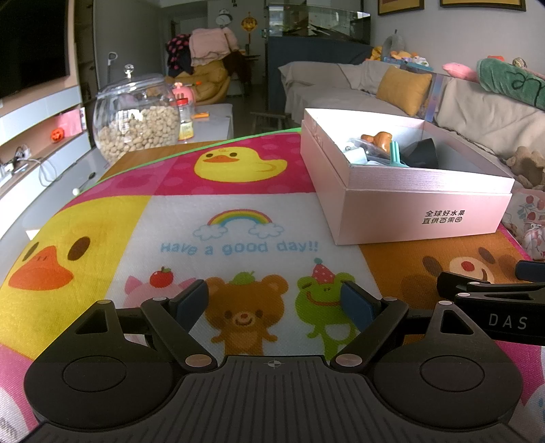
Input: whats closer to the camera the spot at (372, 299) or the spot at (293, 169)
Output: The spot at (372, 299).
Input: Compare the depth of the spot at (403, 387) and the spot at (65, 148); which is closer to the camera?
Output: The spot at (403, 387).
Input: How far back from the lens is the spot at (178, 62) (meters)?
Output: 2.002 m.
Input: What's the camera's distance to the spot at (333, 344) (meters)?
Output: 0.131 m.
